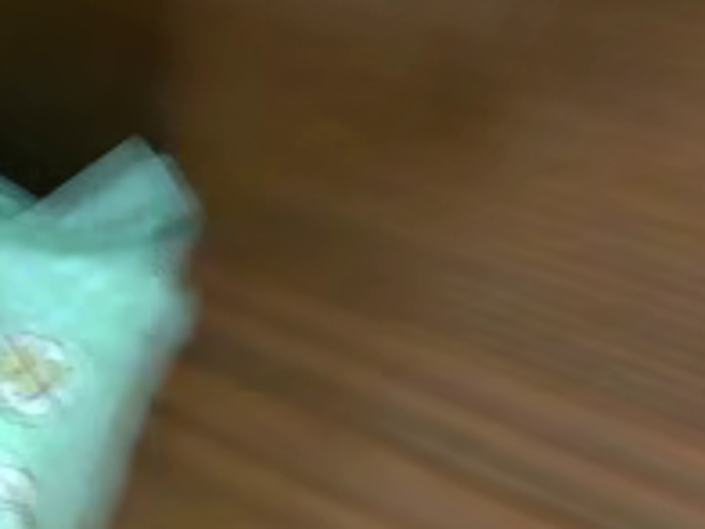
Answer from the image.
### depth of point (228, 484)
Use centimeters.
Approximately 18.3 centimeters.

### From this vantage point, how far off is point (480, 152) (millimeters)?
The camera is 157 millimeters from point (480, 152).

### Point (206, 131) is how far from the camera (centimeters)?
Looks like 17.2 centimeters.

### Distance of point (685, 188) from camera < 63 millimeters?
no

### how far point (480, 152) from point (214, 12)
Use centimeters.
Around 4.3 centimeters, point to point.

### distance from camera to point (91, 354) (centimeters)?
The depth is 14.2 centimeters.

